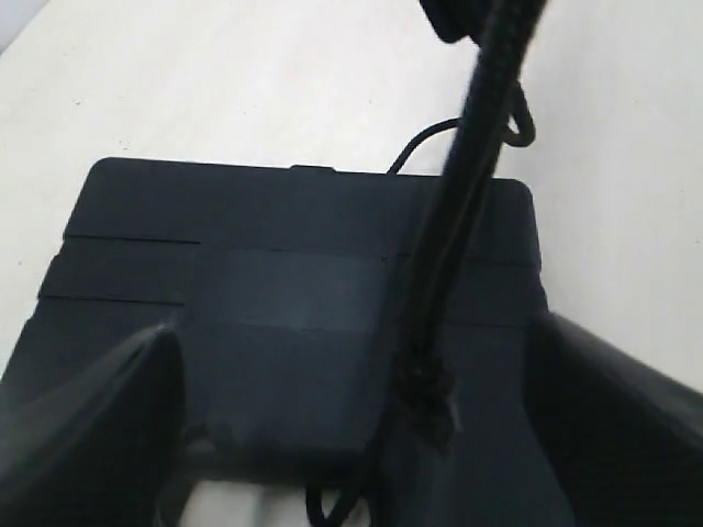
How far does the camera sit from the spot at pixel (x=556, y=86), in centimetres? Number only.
46.4
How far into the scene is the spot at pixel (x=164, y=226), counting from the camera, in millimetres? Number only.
306
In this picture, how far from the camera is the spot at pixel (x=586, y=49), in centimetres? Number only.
49.1
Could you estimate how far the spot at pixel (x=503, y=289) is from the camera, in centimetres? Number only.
28.5
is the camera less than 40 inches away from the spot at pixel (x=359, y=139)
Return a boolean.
true
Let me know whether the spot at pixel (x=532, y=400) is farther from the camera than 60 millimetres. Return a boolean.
true
